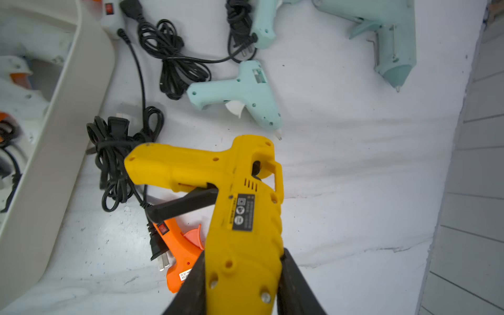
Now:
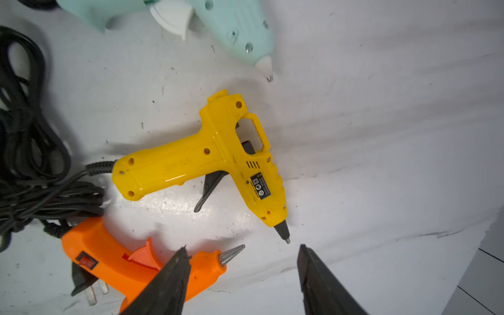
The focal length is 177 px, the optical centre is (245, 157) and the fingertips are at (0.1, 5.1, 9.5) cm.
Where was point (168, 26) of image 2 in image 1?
[232, 111]
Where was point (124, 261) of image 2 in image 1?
[181, 235]
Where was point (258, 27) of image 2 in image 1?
[276, 115]
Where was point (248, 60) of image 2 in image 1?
[270, 129]
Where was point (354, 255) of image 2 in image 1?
[334, 260]
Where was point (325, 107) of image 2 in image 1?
[311, 156]
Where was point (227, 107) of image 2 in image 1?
[255, 140]
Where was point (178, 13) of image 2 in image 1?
[237, 106]
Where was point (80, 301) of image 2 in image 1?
[139, 277]
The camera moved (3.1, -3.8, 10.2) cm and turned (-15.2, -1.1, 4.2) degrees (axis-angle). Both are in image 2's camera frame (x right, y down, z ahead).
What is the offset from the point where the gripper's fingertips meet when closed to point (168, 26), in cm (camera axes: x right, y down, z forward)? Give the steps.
In image 1: (232, 111)
Lens distortion: small
Corrected for the turn = (232, 111) rotated by (15.2, 1.1, -4.2) degrees = (229, 57)
Disparity in x = 229 - 168 = 61 px
Pixels from centre = 229 - 245 = -16 px
Depth = (focal length * move right - pixels from centre * move ahead) / disparity = (177 * 3.1 - (-16) * 10.2) / 61 = (548.7 - (-163.2)) / 61 = 711.9 / 61 = 11.7 cm
Right of the camera ≈ -5.1 cm
Down from the camera ≈ -8.1 cm
Offset = (right, down, depth) - fingertips = (-5.1, -8.1, 11.7) - (0.1, 5.1, 9.5) = (-5.2, -13.2, 2.2) cm
Between the fingers? no
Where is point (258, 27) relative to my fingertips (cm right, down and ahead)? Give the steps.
In image 1: (276, 115)
Lens distortion: small
Corrected for the turn = (276, 115) rotated by (15.2, 1.1, -4.2) degrees = (278, 58)
Disparity in y = 58 - 27 = 31 px
Pixels from centre = 58 - 157 = -99 px
Depth = (focal length * move down - pixels from centre * move ahead) / disparity = (177 * (-3.8) - (-99) * 10.2) / 31 = (-672.6 - (-1009.8)) / 31 = 337.2 / 31 = 10.9 cm
Right of the camera ≈ 0.8 cm
Down from the camera ≈ -7.5 cm
Offset = (right, down, depth) - fingertips = (0.8, -7.5, 10.9) - (0.1, 5.1, 9.5) = (0.7, -12.6, 1.4) cm
Between the fingers? no
